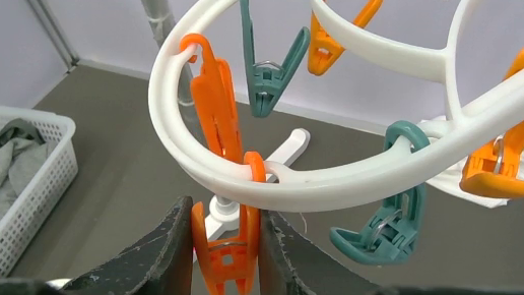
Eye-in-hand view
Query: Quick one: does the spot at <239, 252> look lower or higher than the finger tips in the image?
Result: Lower
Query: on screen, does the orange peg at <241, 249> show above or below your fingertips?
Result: Below
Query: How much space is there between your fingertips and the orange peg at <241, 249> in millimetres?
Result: Roughly 19 mm
